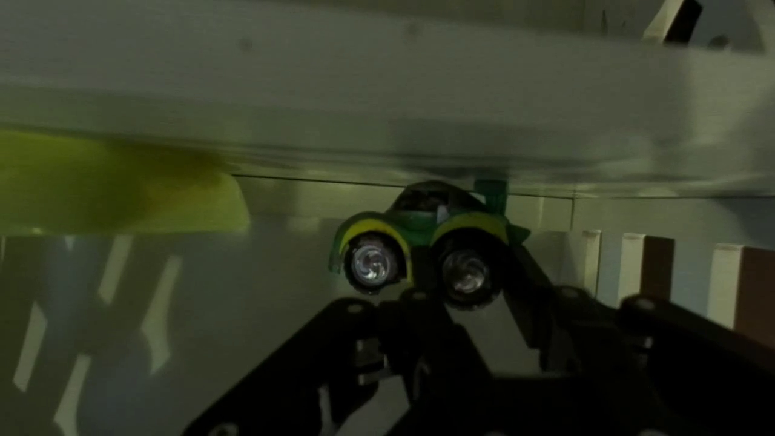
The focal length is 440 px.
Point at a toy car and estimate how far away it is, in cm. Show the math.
Pixel: (437, 218)
Edges: (342, 224), (508, 248)
Apparent size = √((508 - 342)² + (248 - 224)²) = 168 px
Real size ≈ 6.4 cm
Depth = focal length × real size / apparent size = 440 × 6.4 / 168 = 16.8 cm
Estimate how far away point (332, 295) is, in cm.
28.4
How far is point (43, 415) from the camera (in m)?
0.270
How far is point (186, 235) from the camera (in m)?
0.276
